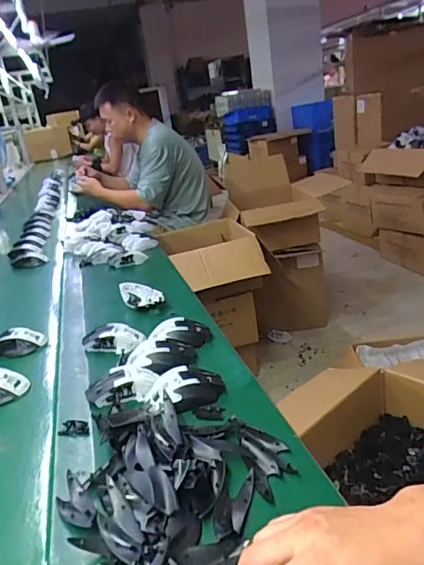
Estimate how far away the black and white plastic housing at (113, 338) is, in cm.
86.5
